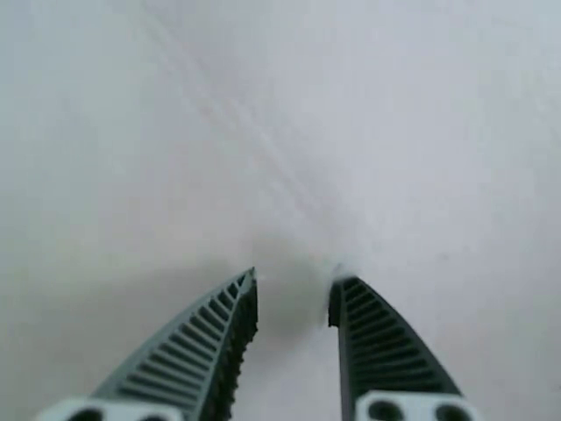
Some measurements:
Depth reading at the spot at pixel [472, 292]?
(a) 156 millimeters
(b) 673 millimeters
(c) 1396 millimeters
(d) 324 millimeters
a
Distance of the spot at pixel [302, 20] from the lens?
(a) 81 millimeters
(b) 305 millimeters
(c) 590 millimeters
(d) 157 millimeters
d
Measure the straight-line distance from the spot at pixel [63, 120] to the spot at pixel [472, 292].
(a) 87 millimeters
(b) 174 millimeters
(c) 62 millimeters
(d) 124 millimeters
b
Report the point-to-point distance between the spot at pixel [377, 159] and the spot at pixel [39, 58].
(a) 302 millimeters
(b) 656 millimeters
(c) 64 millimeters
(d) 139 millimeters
d
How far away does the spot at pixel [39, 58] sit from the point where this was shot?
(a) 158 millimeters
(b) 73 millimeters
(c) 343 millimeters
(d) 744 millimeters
a
